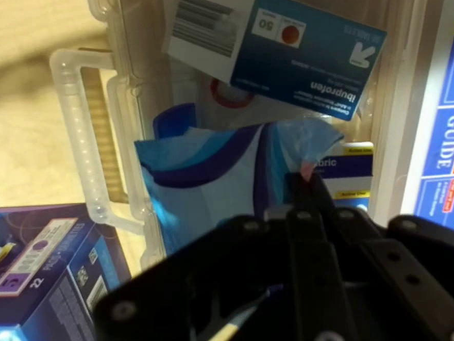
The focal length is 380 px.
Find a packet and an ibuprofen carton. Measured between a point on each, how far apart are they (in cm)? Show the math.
Packet: at (208, 191), depth ≈ 17.7 cm
Ibuprofen carton: at (302, 58), depth ≈ 20.2 cm
Difference in the image plane ≈ 8.4 cm
Depth difference = 20.2 − 17.7 = 2.5 cm
Total distance = √(difference in the image plane² + depth difference²) = √(8.4² + 2.5²) = 8.8 cm
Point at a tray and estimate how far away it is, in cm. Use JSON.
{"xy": [392, 109], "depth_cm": 24.1}
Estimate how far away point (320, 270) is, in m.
0.092
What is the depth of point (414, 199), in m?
0.288
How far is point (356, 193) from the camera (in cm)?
24.4
